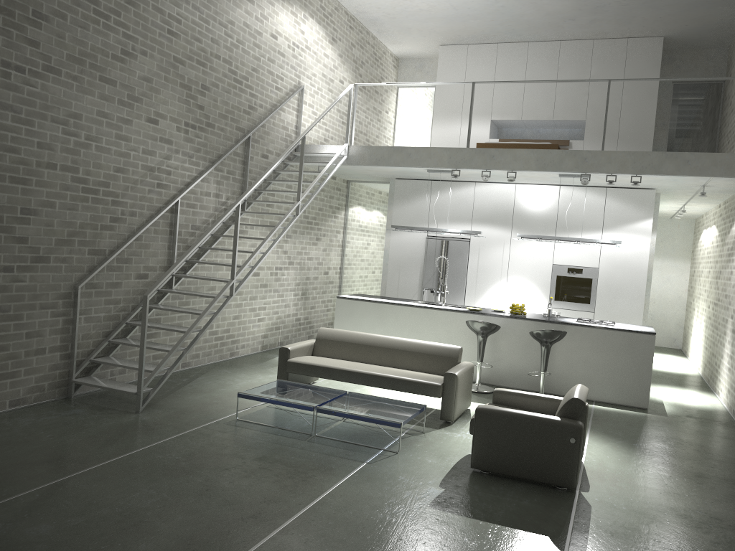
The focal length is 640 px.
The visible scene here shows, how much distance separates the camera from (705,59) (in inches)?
472

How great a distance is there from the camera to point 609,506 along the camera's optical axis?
4.66m

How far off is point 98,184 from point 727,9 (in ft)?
32.2

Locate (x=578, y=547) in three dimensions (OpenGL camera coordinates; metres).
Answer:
(1.31, -1.69, -3.94)

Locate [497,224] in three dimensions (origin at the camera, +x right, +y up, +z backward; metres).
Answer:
(2.16, 0.84, -10.55)

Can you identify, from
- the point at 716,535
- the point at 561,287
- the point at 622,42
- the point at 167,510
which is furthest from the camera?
the point at 622,42

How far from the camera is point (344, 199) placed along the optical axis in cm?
1217

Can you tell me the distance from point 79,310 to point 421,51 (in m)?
9.73

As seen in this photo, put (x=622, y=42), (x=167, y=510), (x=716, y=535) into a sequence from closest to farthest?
(x=167, y=510) → (x=716, y=535) → (x=622, y=42)

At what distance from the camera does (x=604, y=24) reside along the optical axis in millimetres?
11190

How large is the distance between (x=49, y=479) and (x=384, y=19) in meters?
10.0

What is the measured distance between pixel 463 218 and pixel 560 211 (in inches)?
62.0

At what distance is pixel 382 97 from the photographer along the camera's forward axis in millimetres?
13537

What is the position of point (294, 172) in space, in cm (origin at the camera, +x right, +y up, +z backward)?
(-108, 153, -948)

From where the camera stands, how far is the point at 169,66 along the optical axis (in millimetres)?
7310

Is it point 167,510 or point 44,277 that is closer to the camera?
point 167,510

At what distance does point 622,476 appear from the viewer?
5.36 metres

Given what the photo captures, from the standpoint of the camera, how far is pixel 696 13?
34.2ft

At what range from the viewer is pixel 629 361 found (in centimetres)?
806

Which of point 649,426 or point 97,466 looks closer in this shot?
point 97,466

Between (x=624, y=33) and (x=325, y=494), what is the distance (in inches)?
413

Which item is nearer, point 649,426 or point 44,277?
point 44,277

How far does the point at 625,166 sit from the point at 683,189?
5.48 feet
